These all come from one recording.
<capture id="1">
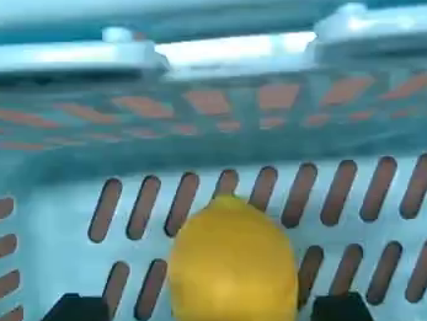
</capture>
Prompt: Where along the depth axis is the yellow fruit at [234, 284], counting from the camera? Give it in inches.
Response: 8.3 inches

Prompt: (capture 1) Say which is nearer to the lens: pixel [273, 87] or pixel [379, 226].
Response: pixel [273, 87]

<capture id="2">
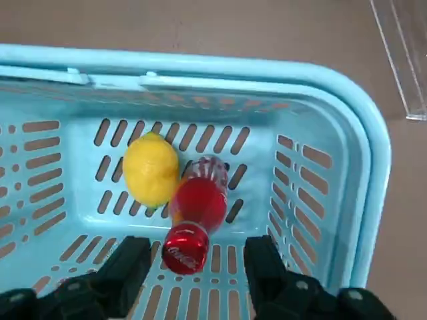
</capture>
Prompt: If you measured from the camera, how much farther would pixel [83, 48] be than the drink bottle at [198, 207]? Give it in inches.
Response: 4.3 inches

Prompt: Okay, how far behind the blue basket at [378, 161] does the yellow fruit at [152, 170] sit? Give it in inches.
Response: 5.2 inches

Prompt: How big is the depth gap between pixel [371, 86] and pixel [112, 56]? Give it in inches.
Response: 6.7 inches

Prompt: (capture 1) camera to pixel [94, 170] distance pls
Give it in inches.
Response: 10.7 inches

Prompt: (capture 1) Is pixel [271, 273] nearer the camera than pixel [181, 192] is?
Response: yes

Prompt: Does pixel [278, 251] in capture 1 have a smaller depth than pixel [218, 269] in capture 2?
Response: yes

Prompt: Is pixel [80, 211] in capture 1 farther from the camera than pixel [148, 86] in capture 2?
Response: yes

